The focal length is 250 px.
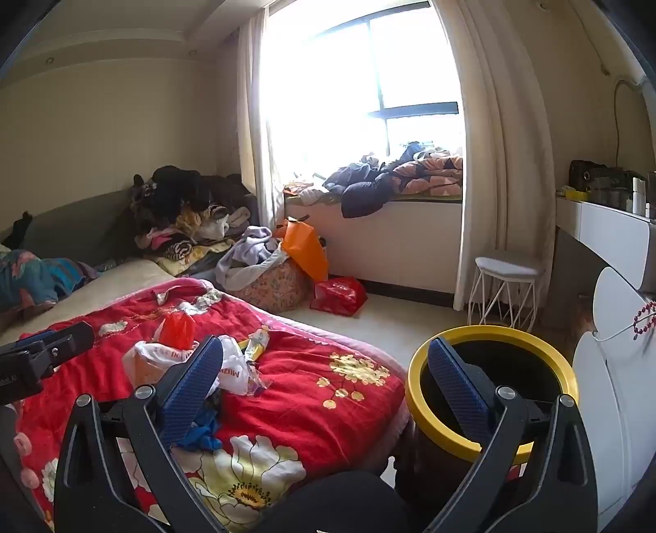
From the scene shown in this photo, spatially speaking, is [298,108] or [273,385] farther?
[298,108]

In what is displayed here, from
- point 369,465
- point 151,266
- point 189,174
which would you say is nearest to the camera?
point 369,465

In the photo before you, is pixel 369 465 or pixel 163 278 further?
pixel 163 278

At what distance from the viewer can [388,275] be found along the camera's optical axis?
164.7cm

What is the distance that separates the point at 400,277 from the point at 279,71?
203.2 cm

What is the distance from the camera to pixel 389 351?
3.778 feet

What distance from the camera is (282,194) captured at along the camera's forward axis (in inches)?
77.95

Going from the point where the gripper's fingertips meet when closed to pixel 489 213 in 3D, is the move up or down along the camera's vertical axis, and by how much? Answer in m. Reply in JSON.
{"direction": "up", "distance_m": 0.309}

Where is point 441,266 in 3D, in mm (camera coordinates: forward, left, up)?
(1402, -686, 18)

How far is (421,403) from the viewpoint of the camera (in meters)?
0.25

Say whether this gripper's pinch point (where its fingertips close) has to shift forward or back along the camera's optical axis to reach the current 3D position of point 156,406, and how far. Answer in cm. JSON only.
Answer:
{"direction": "back", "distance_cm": 6.9}

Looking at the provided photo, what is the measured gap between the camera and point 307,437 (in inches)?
9.54

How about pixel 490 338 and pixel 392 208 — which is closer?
pixel 490 338

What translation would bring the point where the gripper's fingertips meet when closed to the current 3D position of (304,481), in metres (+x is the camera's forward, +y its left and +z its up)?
(0.069, 0.025, -0.193)

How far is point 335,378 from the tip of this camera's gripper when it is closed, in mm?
237

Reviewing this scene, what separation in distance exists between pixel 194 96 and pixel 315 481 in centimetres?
326.6

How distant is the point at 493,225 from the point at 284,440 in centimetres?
127.0

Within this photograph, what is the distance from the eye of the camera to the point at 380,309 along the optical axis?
1546mm

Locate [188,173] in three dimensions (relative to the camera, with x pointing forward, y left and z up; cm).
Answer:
(158.5, 103.6, 72.1)

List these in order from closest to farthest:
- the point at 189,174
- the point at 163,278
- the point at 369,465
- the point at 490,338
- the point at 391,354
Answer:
1. the point at 369,465
2. the point at 490,338
3. the point at 163,278
4. the point at 391,354
5. the point at 189,174

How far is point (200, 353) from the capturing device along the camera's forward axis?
92 millimetres

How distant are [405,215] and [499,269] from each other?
712 millimetres

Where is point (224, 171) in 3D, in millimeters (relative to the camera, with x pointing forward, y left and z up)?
(2439, 1111, 1065)

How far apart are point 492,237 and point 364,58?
6.736 feet

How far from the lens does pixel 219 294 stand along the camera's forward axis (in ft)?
2.07

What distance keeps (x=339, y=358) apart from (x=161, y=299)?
597 mm

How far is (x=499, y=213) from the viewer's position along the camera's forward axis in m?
1.02
